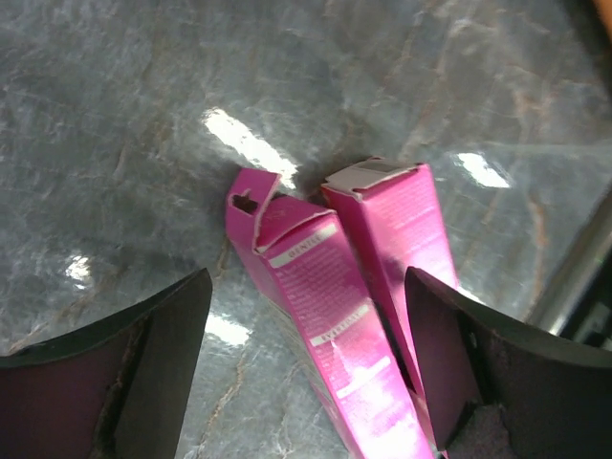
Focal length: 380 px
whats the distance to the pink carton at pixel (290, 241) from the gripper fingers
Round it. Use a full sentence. The straight-line distance between the gripper tips and the pink carton at pixel (290, 241) is 3 cm.
